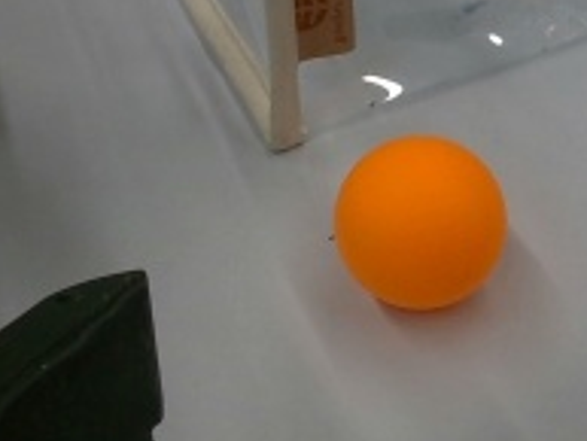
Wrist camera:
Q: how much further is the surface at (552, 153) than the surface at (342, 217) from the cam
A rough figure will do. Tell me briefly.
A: 4 cm, approximately.
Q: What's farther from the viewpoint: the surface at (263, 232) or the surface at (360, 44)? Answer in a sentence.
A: The surface at (360, 44) is further.
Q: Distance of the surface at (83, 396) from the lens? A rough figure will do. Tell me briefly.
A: Approximately 7 cm.
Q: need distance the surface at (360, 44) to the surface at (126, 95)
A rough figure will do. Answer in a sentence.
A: That's roughly 8 cm.
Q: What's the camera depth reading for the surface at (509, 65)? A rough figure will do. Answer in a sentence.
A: The depth is 22 cm.
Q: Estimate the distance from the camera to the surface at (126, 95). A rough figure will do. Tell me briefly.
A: Roughly 23 cm.
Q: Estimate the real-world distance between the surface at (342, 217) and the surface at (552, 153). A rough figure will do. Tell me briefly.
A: Estimated: 8 cm.
